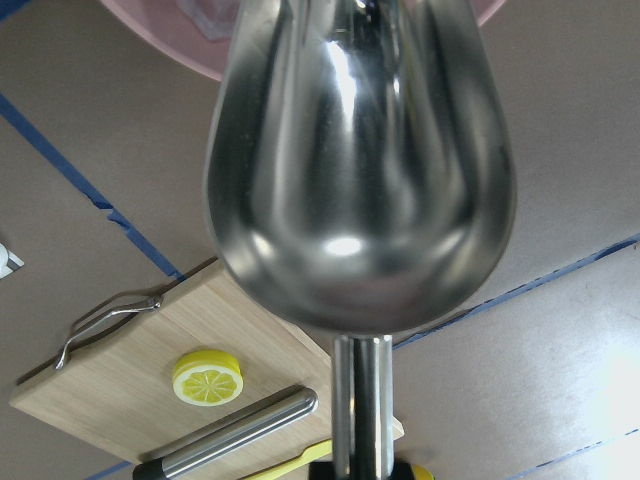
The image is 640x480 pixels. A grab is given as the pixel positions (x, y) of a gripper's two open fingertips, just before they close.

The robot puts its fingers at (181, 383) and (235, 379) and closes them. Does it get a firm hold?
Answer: No

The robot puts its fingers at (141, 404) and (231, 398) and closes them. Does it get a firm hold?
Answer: No

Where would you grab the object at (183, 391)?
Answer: [[160, 375], [254, 373]]

